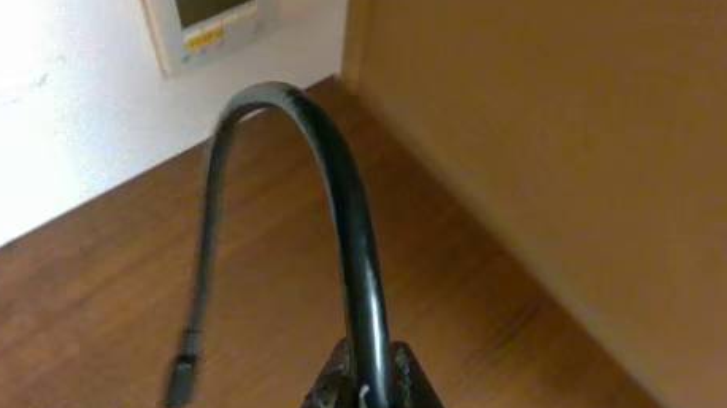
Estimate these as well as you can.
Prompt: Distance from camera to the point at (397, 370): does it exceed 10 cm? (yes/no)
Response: No

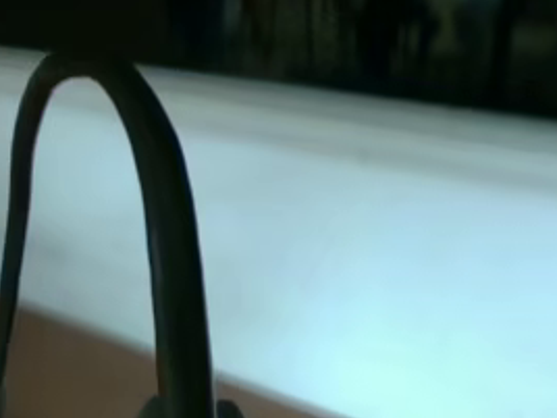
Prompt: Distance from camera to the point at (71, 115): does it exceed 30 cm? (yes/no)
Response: Yes

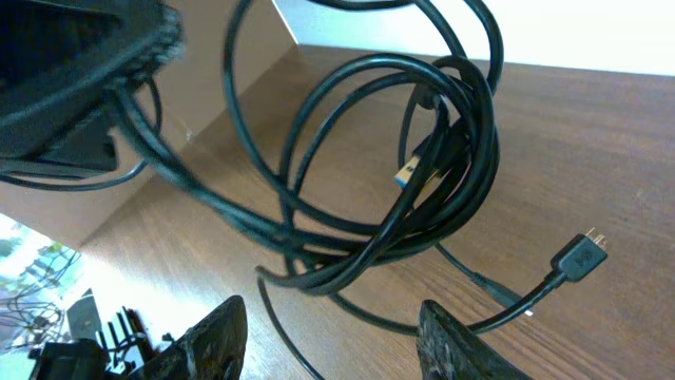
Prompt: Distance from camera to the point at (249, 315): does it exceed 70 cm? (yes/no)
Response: No

